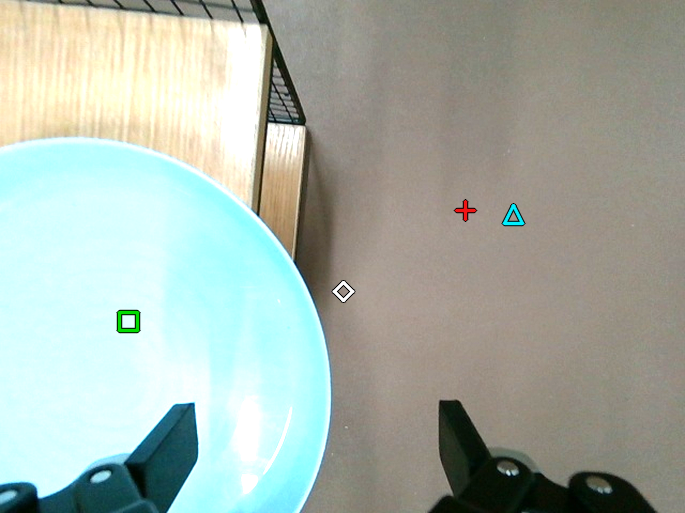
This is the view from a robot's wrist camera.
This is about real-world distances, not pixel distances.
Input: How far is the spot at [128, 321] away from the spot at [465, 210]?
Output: Approx. 25.2 cm.
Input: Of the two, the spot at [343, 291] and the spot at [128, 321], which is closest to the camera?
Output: The spot at [128, 321].
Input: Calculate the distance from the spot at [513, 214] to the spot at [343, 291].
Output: Approx. 14.8 cm.
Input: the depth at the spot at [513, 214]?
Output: Approx. 32.8 cm.
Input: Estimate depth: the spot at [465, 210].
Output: Approx. 32.8 cm.
